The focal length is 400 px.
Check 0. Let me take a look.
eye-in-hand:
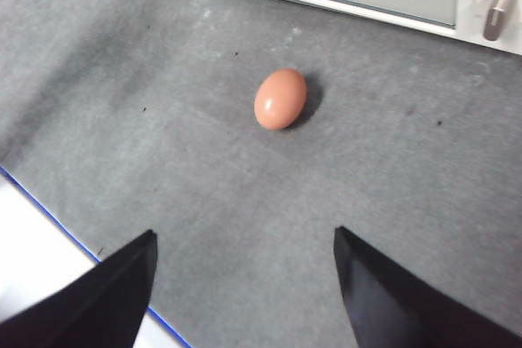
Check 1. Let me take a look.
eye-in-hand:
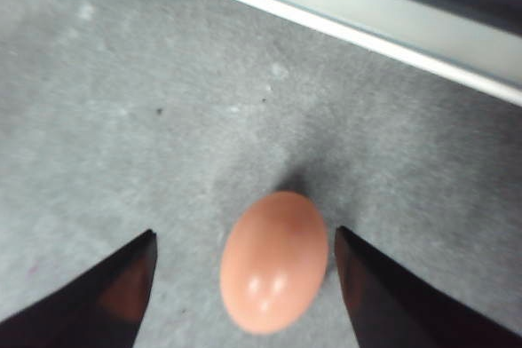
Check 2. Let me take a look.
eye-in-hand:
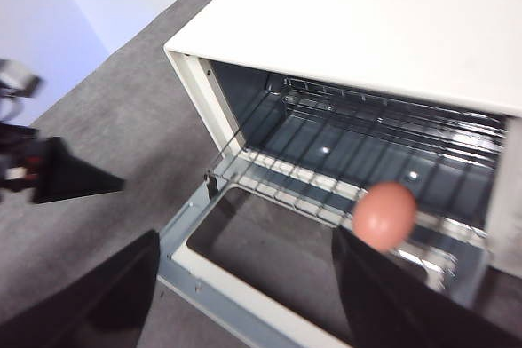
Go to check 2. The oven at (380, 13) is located 239mm from the end effector's fingertips.
